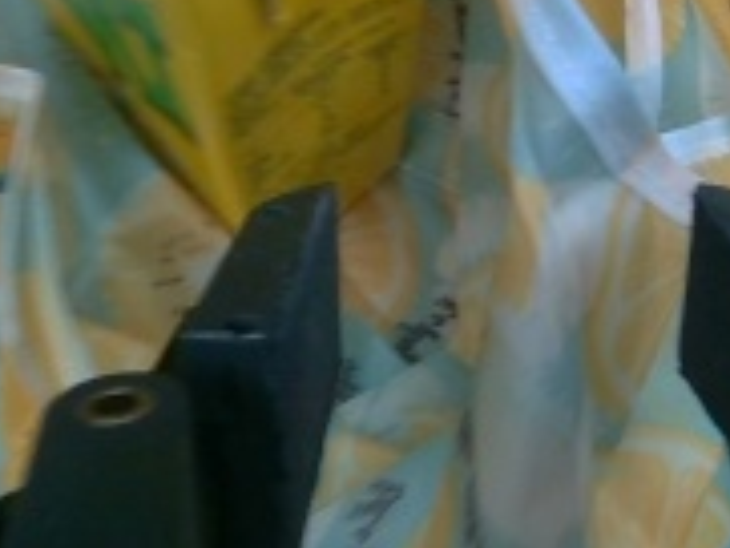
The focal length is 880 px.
farther item, the spot at (336, 509) vs the spot at (719, 388): The spot at (336, 509).
farther item, the spot at (30, 380) vs the spot at (429, 235): The spot at (429, 235).
distance camera to the spot at (348, 493): 162 millimeters.
the spot at (397, 368) depth from viewpoint: 177 millimeters.
measured distance the spot at (14, 376) to the spot at (429, 235): 86 millimeters.
the spot at (14, 376) camera depth: 163 millimeters.
dist the spot at (719, 388) to the spot at (30, 380): 120 millimeters.
